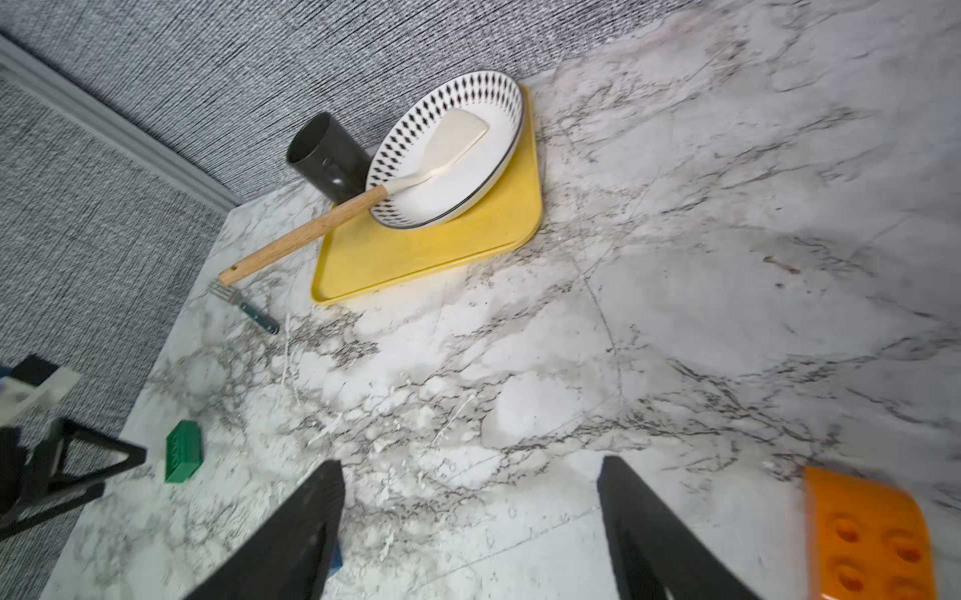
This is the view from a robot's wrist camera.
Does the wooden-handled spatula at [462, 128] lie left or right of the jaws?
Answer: left
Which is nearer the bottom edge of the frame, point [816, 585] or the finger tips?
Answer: point [816, 585]
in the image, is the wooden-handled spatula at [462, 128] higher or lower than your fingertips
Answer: higher
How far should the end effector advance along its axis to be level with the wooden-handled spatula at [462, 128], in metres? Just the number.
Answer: 0.386
